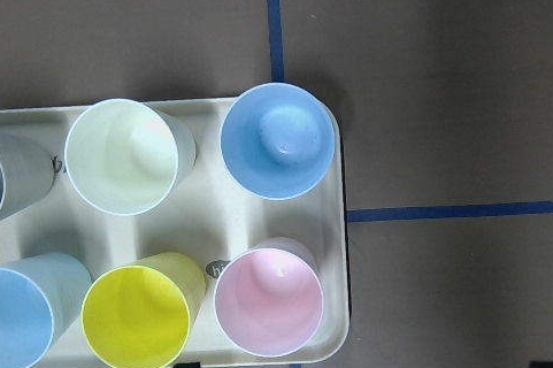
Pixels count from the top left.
width (the paper cup at pixel (143, 306)): 0.082 m
